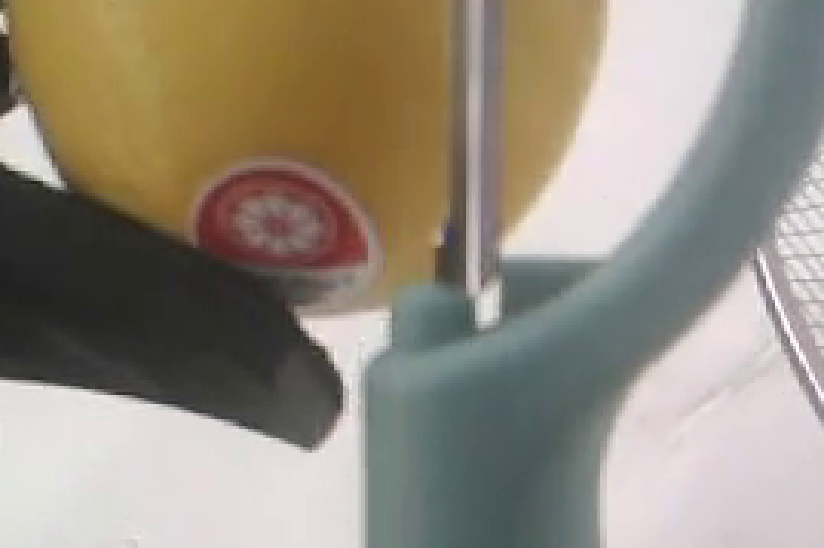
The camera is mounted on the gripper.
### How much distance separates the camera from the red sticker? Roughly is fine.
13 cm

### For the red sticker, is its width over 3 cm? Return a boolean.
false

